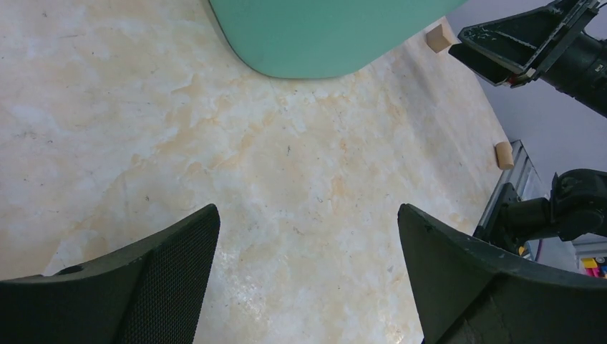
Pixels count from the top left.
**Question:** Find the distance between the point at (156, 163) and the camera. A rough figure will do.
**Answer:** Close to 8 in.

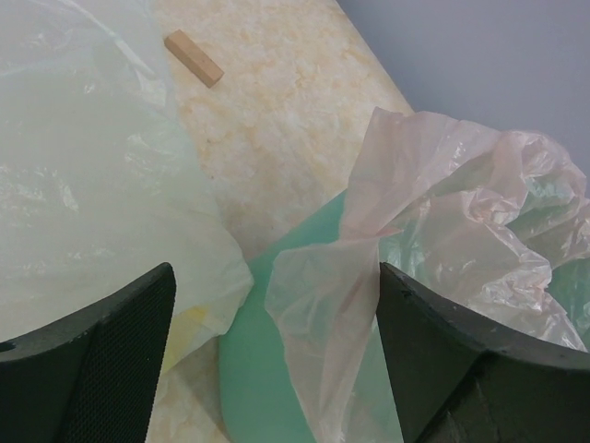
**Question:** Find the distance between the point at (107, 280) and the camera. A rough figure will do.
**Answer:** Close to 8 in.

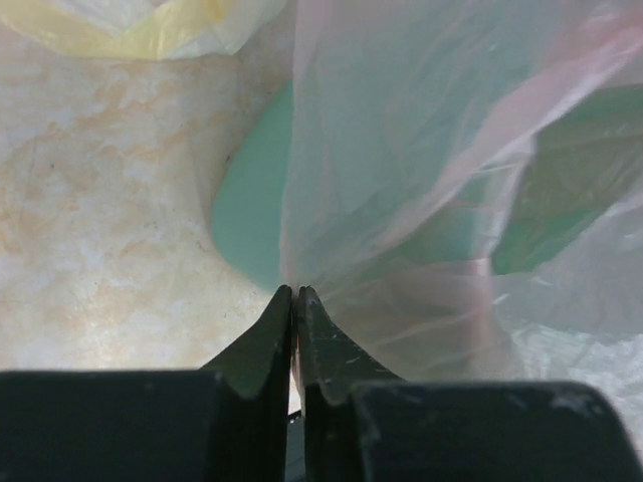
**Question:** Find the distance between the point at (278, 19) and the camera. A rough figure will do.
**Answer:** Close to 14 in.

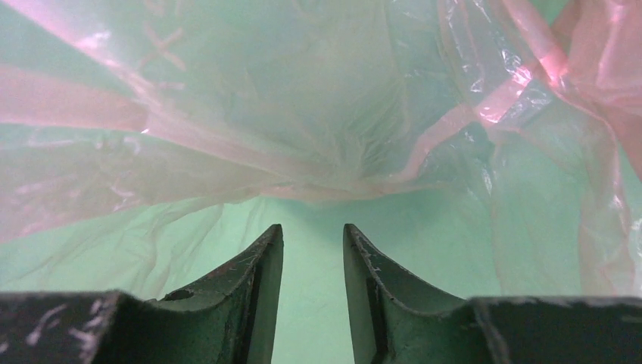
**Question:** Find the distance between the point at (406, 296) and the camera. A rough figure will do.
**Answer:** Close to 3 in.

